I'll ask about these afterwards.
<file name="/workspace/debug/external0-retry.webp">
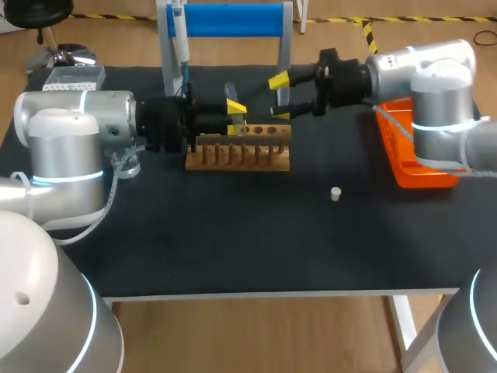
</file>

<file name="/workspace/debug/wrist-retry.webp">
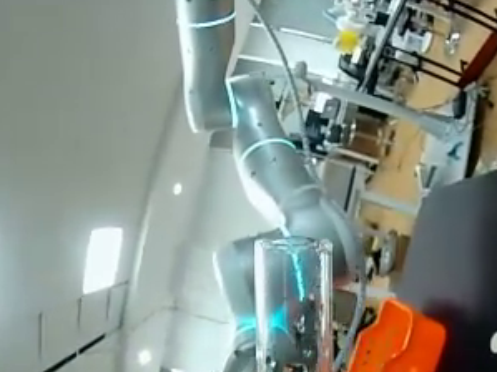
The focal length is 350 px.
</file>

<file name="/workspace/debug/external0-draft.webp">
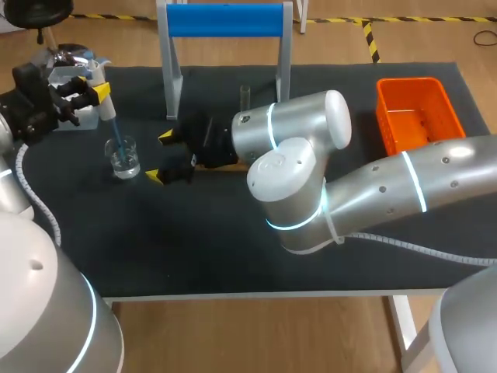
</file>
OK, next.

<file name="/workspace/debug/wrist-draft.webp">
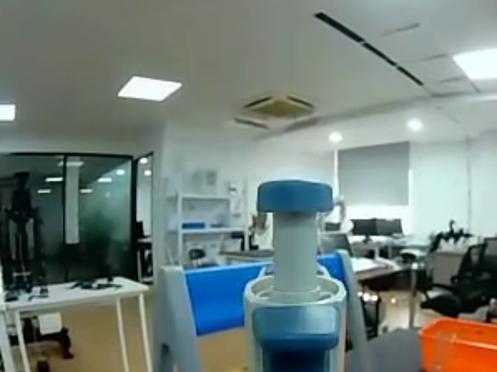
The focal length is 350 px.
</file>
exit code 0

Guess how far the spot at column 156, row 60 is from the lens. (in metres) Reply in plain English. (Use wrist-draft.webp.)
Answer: Around 3.20m.
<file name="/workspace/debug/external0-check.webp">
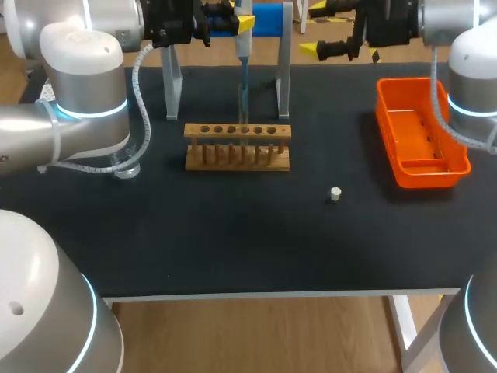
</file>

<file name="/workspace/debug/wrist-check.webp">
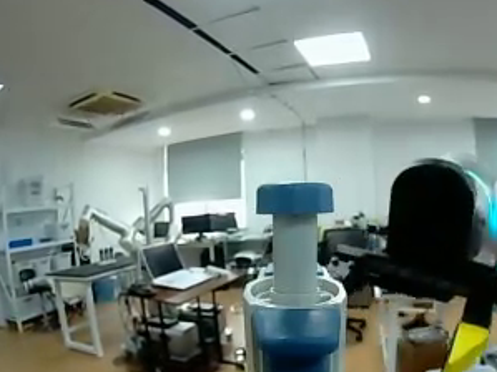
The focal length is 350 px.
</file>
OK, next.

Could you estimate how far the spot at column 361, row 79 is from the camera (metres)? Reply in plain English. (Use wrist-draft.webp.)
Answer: Roughly 3.54m.
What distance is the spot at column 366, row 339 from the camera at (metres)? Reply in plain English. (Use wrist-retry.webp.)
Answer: The camera is 0.53m from the spot at column 366, row 339.
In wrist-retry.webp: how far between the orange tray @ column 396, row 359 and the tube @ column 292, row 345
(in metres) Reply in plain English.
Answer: The distance is about 0.40m.
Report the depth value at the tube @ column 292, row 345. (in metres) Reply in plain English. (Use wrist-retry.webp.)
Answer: It's 0.08m away.
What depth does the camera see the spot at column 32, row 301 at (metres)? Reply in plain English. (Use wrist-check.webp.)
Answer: Close to 3.72m.
